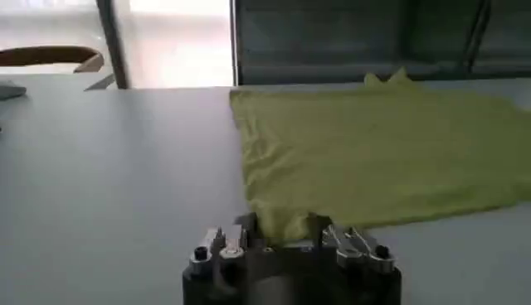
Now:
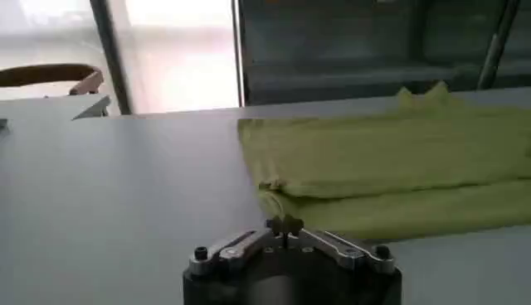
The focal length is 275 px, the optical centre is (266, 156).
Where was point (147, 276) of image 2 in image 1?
[153, 188]
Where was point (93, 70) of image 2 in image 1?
[93, 53]
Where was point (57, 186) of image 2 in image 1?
[78, 137]
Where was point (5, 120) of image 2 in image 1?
[24, 89]
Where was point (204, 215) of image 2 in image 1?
[196, 156]
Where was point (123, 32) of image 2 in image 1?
[123, 18]
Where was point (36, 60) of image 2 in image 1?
[37, 41]
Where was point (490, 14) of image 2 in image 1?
[473, 15]
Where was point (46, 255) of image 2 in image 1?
[78, 176]
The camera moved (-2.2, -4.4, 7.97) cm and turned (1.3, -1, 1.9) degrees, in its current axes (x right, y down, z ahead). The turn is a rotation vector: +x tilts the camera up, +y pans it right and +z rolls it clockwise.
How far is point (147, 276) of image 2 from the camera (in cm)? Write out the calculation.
Match in image 1: (153, 188)
Lens distortion: small
Without the rotation = (153, 188) rotated by (-1.3, 1, -1.9) degrees = (159, 198)
Disparity in y = 198 - 276 = -78 px
Pixels from centre = 198 - 156 = 42 px
Depth = (focal length * move down - pixels from centre * move ahead) / disparity = (275 * (-4.4) - 42 * 7.97) / (-78) = (-1210 - 334.74) / (-78) = -1544.74 / (-78) = 19.8 cm
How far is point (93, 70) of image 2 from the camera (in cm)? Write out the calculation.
Match in image 1: (93, 53)
Lens distortion: small
Without the rotation = (93, 53) rotated by (-1.3, 1, -1.9) degrees = (98, 67)
Disparity in x = 98 - 93 = 5 px, too small to triangulate
Estimated depth: about 139.5 cm
